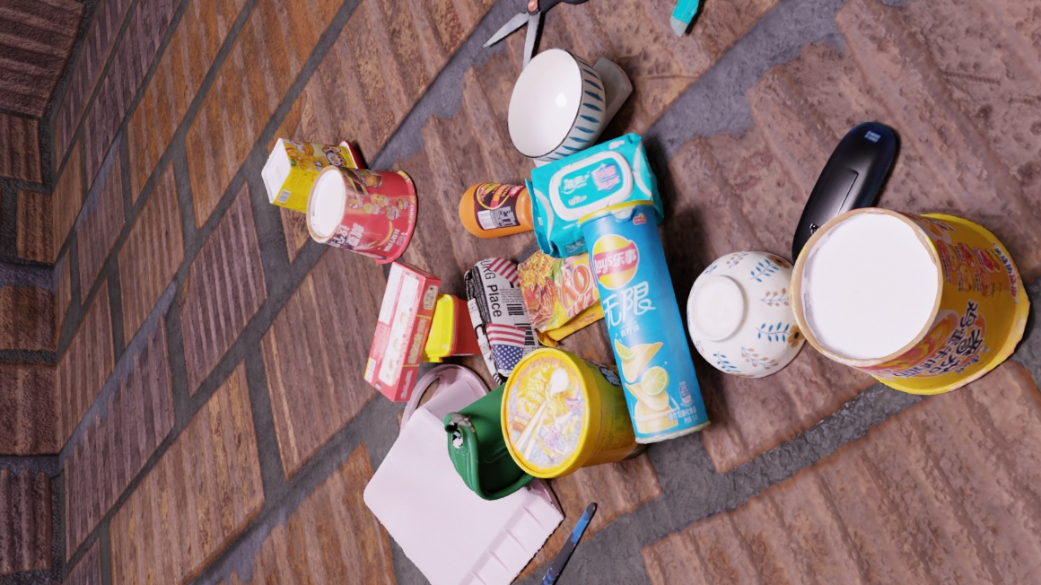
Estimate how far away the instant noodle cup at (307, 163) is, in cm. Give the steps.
Endpoints: (262, 167), (359, 167)
True size ≈ 14.8 cm
Size in pixels = 359 − 262 = 97 px
Focal length ≈ 820 px
Distance from the camera = focal length × true size / size in pixels = 820 × 14.8 / 97 = 125.1 cm
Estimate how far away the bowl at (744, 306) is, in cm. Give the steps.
Endpoints: (746, 250), (747, 377)
True size ≈ 11.0 cm
Size in pixels = √((747 − 746)² + (377 − 250)²) = 127 px
Distance from the camera = focal length × true size / size in pixels = 820 × 11.0 / 127 = 71.0 cm
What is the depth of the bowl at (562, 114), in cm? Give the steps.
Endpoints: (550, 48), (550, 162)
True size ≈ 12.0 cm
Size in pixels = 162 − 48 = 114 px
Distance from the camera = focal length × true size / size in pixels = 820 × 12.0 / 114 = 86.3 cm
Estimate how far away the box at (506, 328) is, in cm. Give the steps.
Endpoints: (477, 262), (509, 375)
True size ≈ 13.3 cm
Size in pixels = √((509 − 477)² + (375 − 262)²) = 117 px
Distance from the camera = focal length × true size / size in pixels = 820 × 13.3 / 117 = 93.2 cm
